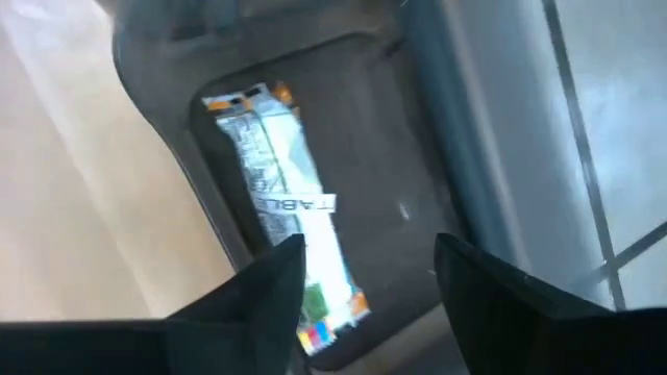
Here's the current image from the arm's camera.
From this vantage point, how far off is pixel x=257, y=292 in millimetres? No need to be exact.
67 mm.
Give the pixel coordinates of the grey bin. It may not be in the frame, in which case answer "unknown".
x=418, y=156
